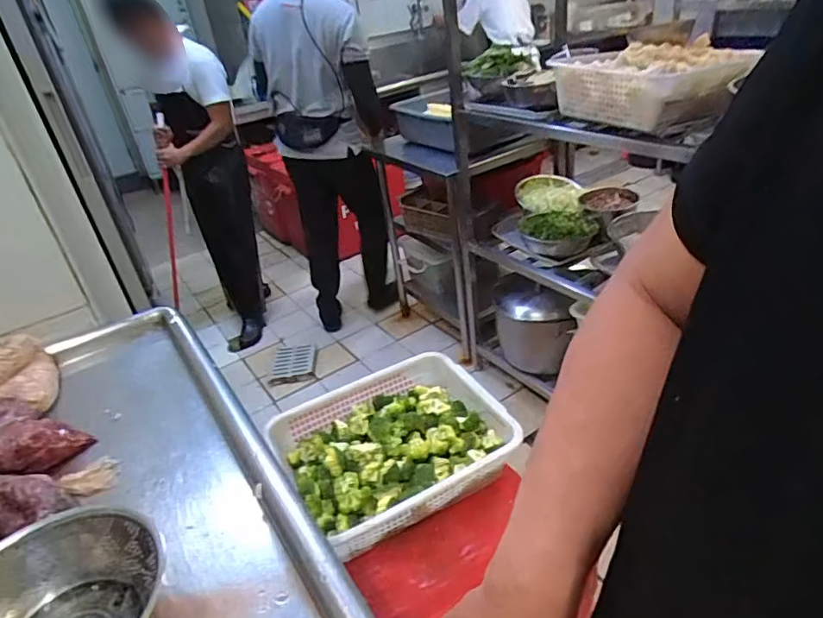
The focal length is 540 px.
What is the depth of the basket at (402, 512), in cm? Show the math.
Edge pixels: (326, 538), (522, 429)
Physical span ≈ 42.9 cm
Span in the image = √((522 − 326)² + (538 − 429)²) = 224 px
Depth = focal length × physical span / span in the image = 540 × 42.9 / 224 = 103.4 cm
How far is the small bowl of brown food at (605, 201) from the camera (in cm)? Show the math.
Edge pixels: (579, 200), (639, 198)
Physical span ≈ 19.0 cm
Span in the image = √((639 − 579)² + (200 − 198)²) = 60 px
Depth = focal length × physical span / span in the image = 540 × 19.0 / 60 = 171.0 cm
